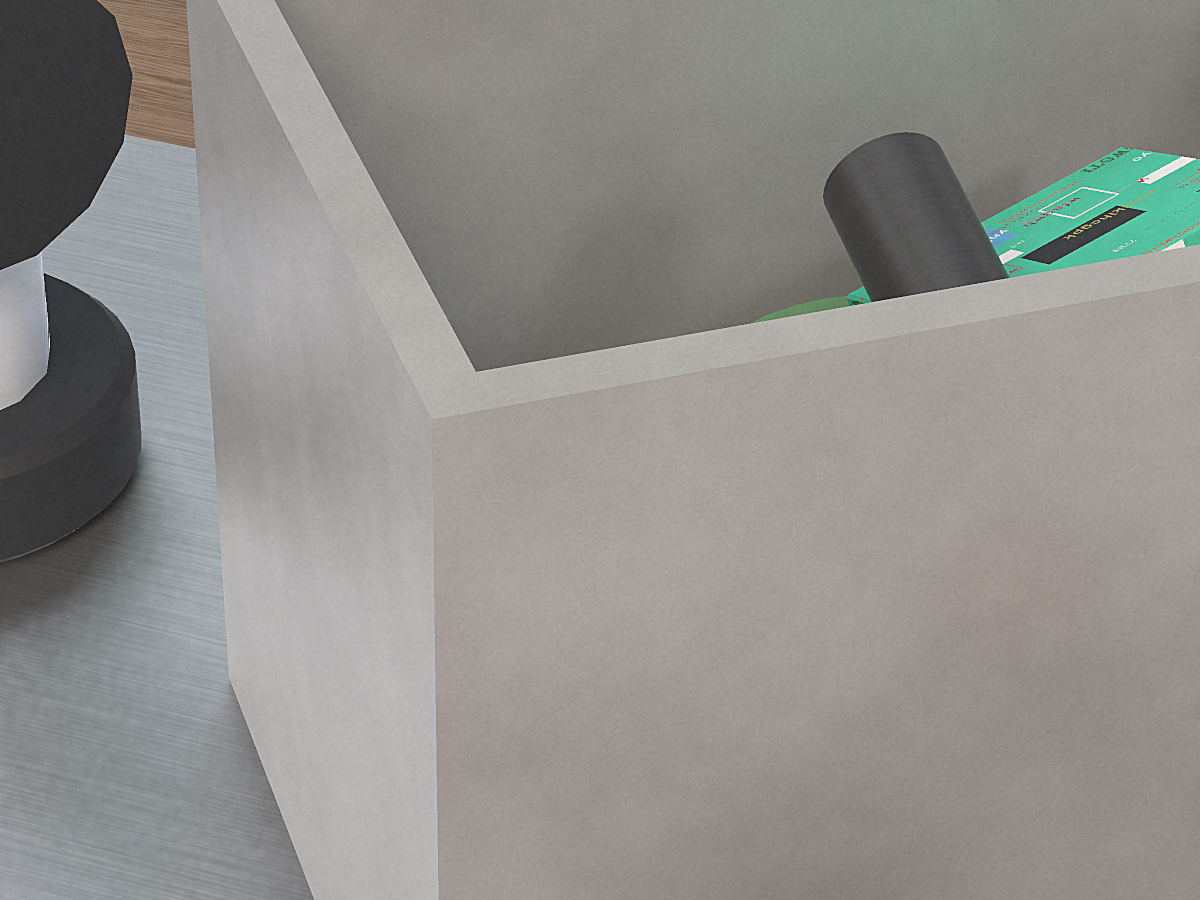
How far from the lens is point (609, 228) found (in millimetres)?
804

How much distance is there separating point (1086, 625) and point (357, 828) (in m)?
0.171

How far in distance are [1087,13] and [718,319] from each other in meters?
0.121

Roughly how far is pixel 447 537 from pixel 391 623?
5.4cm

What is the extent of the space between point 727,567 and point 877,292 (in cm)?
10.5

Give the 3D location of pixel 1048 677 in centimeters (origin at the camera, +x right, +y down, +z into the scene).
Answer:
(9.3, 4.7, 67.1)

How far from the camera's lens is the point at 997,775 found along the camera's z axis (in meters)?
0.683

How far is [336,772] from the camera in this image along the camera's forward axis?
2.408 feet

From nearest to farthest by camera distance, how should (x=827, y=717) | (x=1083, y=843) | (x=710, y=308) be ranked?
(x=827, y=717) < (x=1083, y=843) < (x=710, y=308)

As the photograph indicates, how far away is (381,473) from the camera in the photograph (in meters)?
0.630

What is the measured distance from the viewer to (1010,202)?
0.842 meters

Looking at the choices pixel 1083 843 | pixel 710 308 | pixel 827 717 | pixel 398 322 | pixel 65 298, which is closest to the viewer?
pixel 398 322

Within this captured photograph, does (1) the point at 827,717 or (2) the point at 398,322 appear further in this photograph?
(1) the point at 827,717

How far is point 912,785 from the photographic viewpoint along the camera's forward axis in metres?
0.676

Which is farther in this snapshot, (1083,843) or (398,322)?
(1083,843)

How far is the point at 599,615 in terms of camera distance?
0.620m

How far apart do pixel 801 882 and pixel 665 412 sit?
0.438 ft

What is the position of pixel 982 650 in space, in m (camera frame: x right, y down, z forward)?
(0.078, 0.041, 0.660)

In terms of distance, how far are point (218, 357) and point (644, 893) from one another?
19.4cm

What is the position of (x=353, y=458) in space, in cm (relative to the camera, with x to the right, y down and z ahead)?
(-5.0, 0.2, 65.3)

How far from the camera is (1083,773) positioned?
0.692 metres

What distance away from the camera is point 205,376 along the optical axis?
975 mm
